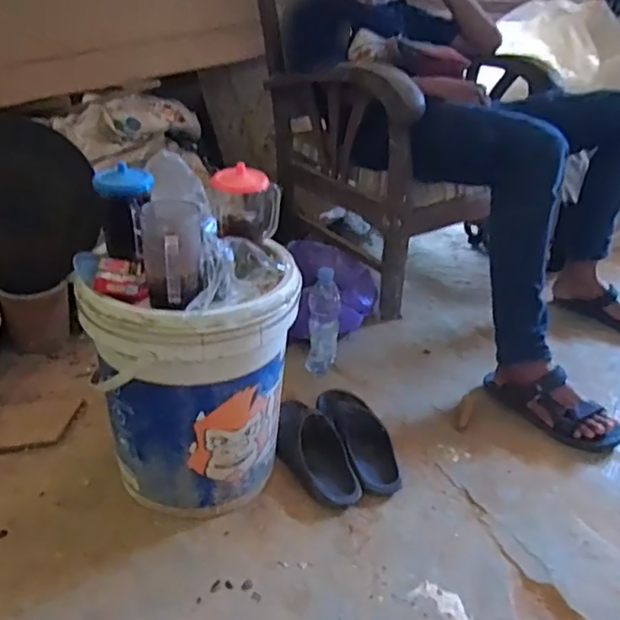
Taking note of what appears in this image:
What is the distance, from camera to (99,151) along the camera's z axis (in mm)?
1315

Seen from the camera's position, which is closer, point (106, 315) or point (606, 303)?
point (106, 315)

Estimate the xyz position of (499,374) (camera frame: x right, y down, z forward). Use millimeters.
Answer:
(366, 128, 1164)

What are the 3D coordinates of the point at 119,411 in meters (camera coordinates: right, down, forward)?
(-0.269, 0.143, 0.799)

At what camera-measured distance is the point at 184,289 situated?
71.0 cm

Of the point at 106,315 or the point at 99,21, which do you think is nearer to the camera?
the point at 106,315

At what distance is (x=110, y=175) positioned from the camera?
2.484ft

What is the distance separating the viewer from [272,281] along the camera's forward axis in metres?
0.788

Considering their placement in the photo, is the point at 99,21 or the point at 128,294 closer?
the point at 128,294

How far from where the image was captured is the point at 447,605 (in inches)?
30.99

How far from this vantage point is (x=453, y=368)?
1259mm

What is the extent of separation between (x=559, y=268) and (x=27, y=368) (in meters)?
1.265

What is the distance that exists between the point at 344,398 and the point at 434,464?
19.2 cm

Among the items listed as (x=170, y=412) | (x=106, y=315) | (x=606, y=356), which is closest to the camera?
(x=106, y=315)

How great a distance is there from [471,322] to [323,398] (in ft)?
1.643

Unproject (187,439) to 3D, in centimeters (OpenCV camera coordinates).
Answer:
(-16.9, 17.9, 78.9)

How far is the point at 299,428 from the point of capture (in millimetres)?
973

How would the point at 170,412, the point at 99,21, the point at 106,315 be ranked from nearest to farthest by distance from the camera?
the point at 106,315 → the point at 170,412 → the point at 99,21

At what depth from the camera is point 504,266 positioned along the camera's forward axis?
1146mm

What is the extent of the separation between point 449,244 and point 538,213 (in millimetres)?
761

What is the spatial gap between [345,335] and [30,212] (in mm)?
709

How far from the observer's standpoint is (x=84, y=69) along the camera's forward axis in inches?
66.19

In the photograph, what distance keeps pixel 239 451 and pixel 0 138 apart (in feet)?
2.461
